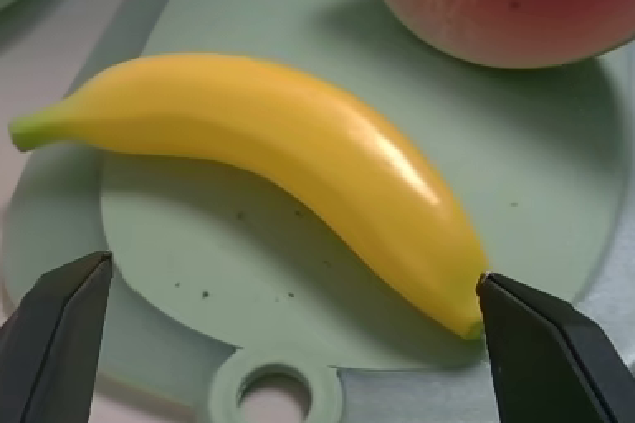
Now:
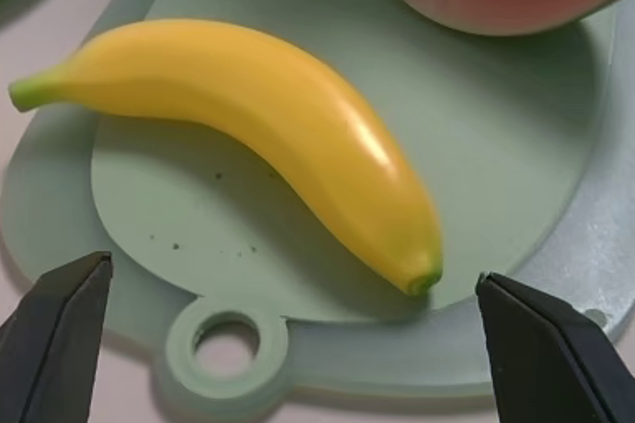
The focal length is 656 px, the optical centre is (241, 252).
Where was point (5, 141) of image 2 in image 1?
[1, 184]
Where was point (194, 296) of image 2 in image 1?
[232, 348]
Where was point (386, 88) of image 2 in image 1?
[406, 123]
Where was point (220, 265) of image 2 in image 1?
[257, 313]
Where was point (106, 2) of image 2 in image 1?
[97, 36]
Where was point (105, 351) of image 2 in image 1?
[135, 412]
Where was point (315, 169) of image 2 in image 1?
[359, 209]
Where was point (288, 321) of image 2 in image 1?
[338, 371]
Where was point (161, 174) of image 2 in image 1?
[179, 216]
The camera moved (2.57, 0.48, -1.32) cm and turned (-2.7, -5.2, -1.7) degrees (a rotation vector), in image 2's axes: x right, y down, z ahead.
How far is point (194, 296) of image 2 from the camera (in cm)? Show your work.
Match in image 1: (232, 348)
Lens distortion: small
Without the rotation = (232, 348) rotated by (2.7, 5.2, 1.7) degrees = (289, 317)
Shift in x = 289 − 194 = 95 px
Pixels from centre = 289 − 241 = 48 px
Depth = (focal length × move right − pixels from centre × move ahead) / shift = (656 × 2.57 − 48 × (-1.32)) / 95 = (1685.92 − (-63.36)) / 95 = 1749.28 / 95 = 18.4 cm
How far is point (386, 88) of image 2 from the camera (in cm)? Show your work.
Match in image 1: (406, 123)
Lens distortion: small
Without the rotation = (406, 123) rotated by (2.7, 5.2, 1.7) degrees = (478, 93)
Shift in x = 478 − 386 = 92 px
Pixels from centre = 478 − 241 = 237 px
Depth = (focal length × move right − pixels from centre × move ahead) / shift = (656 × 2.57 − 237 × (-1.32)) / 92 = (1685.92 − (-312.84)) / 92 = 1998.76 / 92 = 21.7 cm
